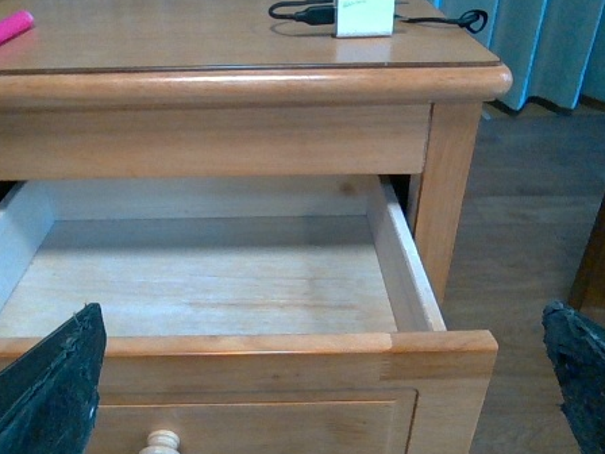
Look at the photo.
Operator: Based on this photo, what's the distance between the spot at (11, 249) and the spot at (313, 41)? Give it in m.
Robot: 0.317 metres
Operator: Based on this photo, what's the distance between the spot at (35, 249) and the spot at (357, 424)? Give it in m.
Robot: 0.359 metres
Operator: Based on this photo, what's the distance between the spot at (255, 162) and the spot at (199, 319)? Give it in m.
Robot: 0.138 metres
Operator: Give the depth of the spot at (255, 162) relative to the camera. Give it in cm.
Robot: 41.8 centimetres
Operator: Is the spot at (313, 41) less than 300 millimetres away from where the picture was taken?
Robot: no
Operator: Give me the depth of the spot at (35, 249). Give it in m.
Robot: 0.507 metres
